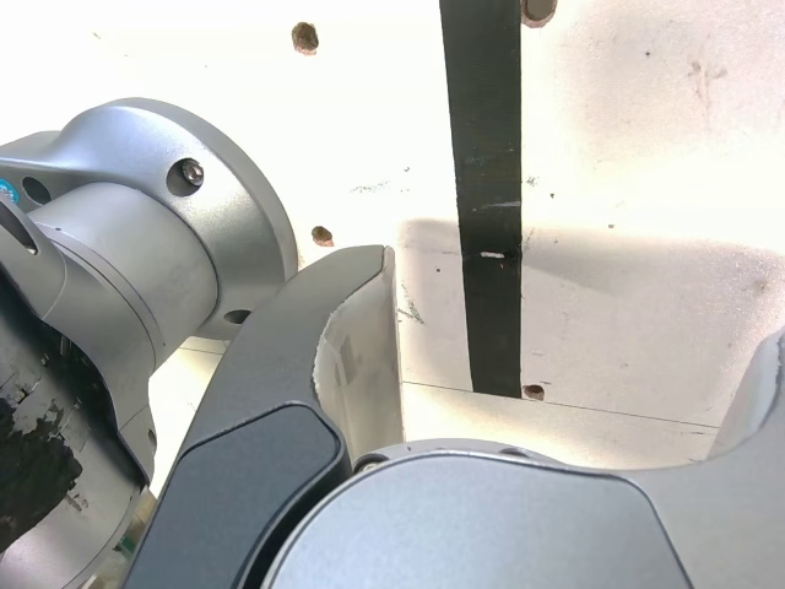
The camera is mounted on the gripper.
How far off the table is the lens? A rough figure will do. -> 14cm
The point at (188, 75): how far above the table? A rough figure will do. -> 0cm
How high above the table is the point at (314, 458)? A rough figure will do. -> 11cm
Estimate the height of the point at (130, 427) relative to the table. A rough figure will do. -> 8cm
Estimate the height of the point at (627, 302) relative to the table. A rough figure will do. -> 0cm
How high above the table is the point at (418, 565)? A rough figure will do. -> 12cm
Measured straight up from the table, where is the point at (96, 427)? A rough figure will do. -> 8cm
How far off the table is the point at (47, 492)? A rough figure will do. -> 10cm
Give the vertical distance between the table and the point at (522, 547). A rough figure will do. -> 11cm
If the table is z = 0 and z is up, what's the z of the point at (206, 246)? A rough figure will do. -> 2cm
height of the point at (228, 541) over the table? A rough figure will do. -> 12cm
